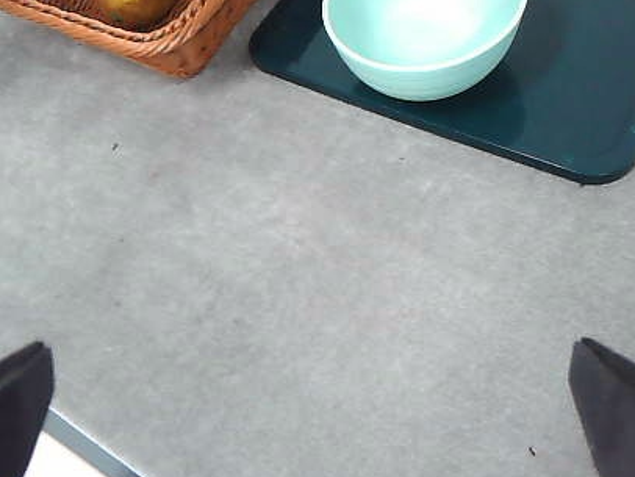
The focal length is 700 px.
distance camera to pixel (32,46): 54.5 cm
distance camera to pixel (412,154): 42.7 cm
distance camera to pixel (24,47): 54.6 cm
